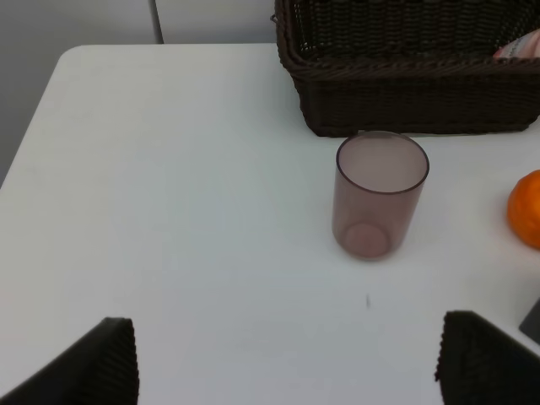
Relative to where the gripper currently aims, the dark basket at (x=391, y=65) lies 10.2 centimeters right and 1.1 centimeters up.
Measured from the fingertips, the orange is 37.4 centimeters away.
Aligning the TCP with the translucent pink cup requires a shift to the right.
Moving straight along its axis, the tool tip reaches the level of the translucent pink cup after 28.5 centimeters.
